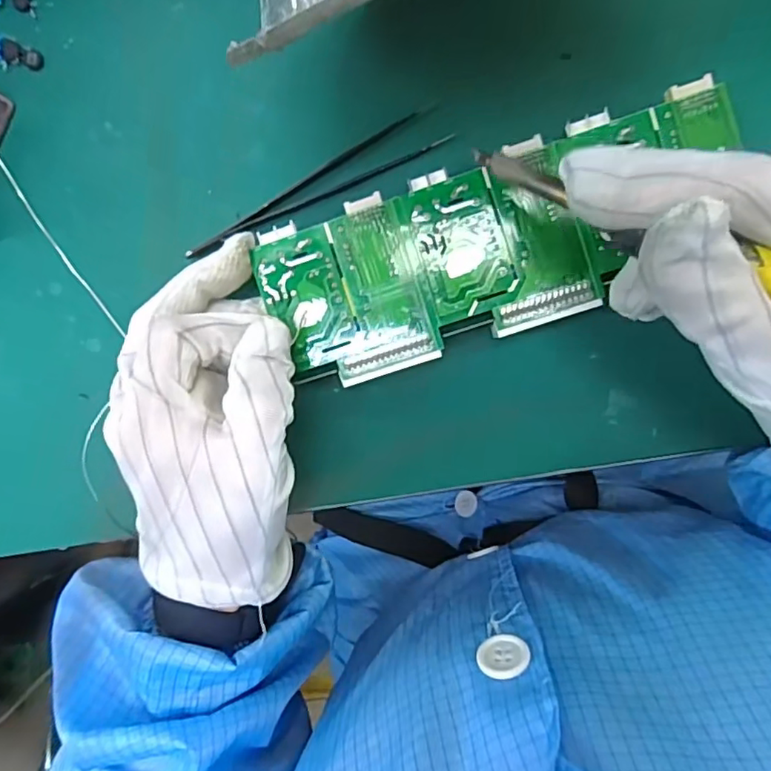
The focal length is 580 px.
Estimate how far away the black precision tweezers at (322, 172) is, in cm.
25.8
